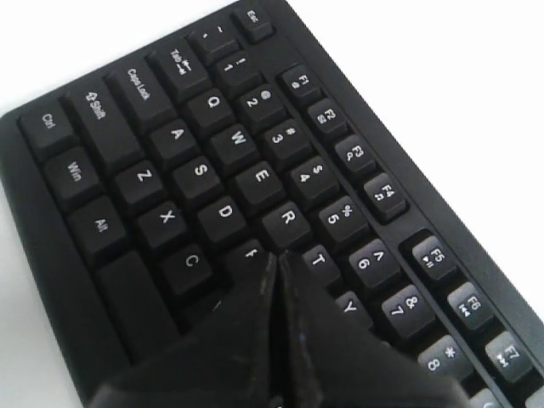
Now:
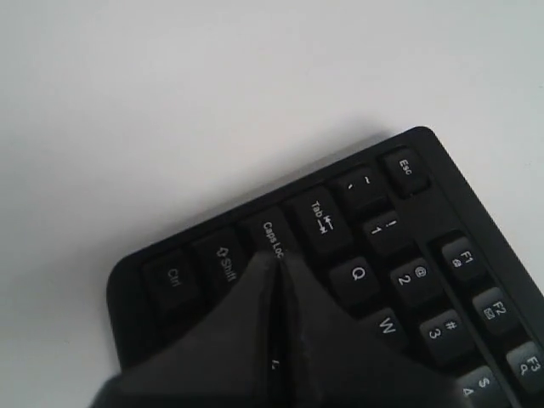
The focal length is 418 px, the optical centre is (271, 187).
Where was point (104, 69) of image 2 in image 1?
out of view
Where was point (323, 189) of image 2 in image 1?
[181, 40]
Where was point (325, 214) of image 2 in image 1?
[183, 59]
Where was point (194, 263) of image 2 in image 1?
[67, 109]
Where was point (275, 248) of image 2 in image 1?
[140, 90]
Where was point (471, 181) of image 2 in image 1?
[322, 40]
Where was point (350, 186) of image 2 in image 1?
[205, 35]
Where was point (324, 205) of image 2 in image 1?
[182, 52]
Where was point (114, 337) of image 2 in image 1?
[0, 181]
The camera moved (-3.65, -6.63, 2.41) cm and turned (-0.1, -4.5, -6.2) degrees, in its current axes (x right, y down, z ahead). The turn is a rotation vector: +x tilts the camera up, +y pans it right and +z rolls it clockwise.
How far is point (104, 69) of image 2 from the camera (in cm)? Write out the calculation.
Same point in image 1: out of view, so can't triangulate
Estimated depth ~ 19.7 cm
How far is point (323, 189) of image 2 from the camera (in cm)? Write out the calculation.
Same point in image 1: (181, 40)
Lens distortion: small
Without the rotation = (181, 40) rotated by (0.1, 4.5, 6.2) degrees = (231, 34)
Parallax in y = 34 - 189 = -155 px
Pixels from centre = 34 - 187 = -153 px
Depth = (focal length * move down - pixels from centre * move ahead) / parallax = (418 * (-6.63) - (-153) * 2.41) / (-155) = (-2771.34 - (-368.73)) / (-155) = -2402.61 / (-155) = 15.5 cm
